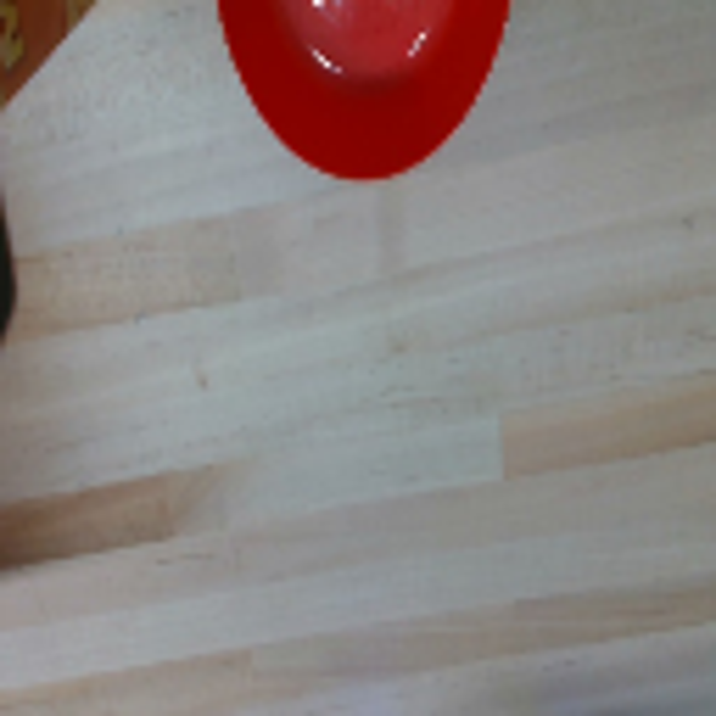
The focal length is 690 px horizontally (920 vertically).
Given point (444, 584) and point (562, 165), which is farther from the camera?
point (444, 584)

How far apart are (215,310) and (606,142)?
20.3 centimetres

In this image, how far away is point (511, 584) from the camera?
43.0 cm

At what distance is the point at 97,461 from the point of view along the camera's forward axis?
39.4cm

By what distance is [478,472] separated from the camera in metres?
0.40

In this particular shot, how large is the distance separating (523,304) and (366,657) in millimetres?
206

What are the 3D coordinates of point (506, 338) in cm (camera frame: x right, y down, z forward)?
(7.8, -0.7, 36.8)

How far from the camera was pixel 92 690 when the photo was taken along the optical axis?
1.508ft

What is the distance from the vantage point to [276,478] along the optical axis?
0.40 meters

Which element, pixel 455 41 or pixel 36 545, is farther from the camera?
pixel 36 545

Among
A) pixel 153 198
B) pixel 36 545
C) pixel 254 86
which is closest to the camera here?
pixel 254 86

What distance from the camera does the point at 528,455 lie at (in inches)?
15.57

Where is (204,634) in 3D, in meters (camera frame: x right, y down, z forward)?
(-0.098, 0.133, 0.442)

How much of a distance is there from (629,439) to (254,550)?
0.732 ft

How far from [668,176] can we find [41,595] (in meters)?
0.40

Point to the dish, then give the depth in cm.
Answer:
(366, 69), 31.1 cm

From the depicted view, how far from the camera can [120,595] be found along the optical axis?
430 mm

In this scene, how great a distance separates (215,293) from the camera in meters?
0.36
